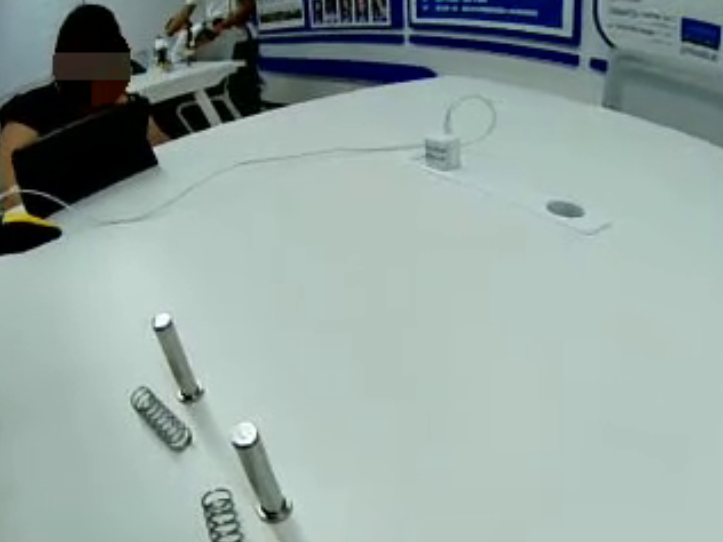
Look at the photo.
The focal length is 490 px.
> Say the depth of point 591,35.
187.0 centimeters or so.
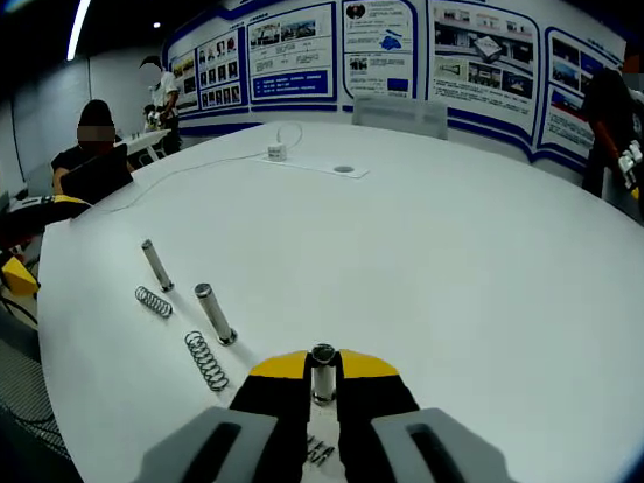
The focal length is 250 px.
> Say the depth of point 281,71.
214.1 centimeters or so.
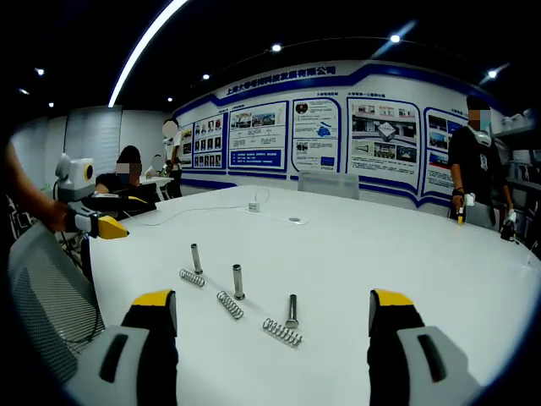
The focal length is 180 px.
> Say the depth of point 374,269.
31.2 centimeters or so.
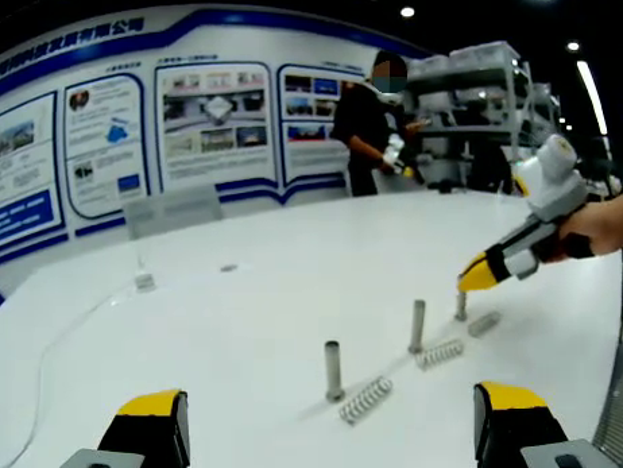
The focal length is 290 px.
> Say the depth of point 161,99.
178.0 centimeters or so.
